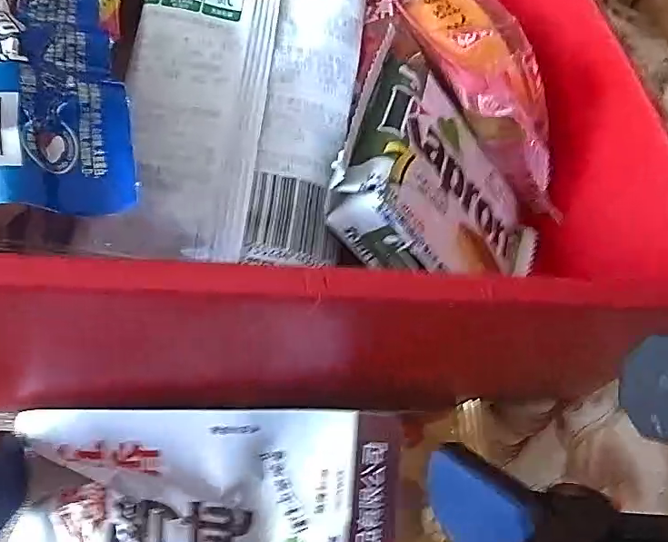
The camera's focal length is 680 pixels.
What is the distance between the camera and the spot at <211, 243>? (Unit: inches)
6 inches
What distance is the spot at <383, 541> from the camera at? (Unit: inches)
5 inches
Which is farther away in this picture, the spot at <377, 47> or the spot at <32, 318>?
The spot at <377, 47>
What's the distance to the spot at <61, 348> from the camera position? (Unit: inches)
5 inches
